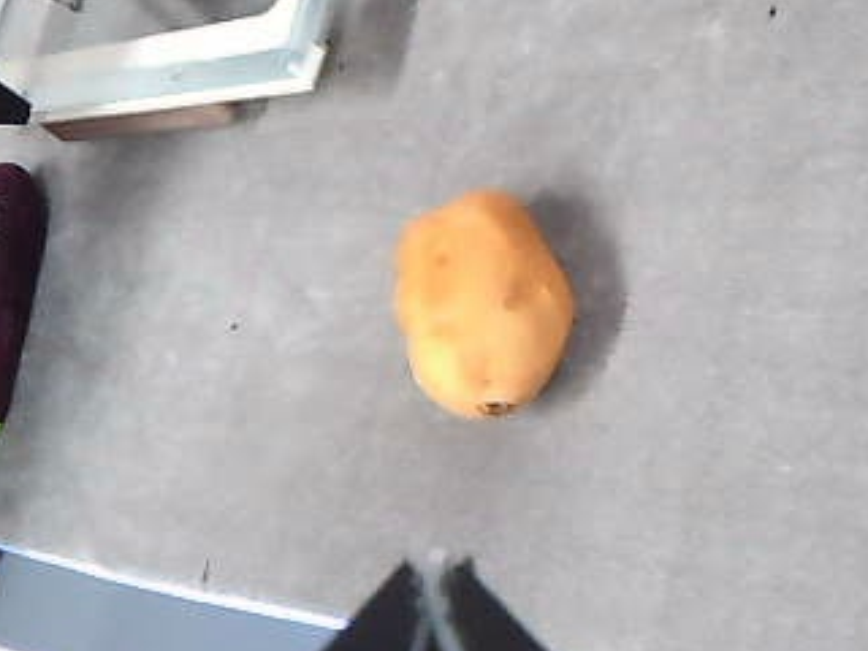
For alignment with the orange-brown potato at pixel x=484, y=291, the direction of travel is right.
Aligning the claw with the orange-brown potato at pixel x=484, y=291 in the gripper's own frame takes 0.6 in right and 2.5 in down.
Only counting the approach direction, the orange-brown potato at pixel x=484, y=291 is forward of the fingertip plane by 11.7 in.
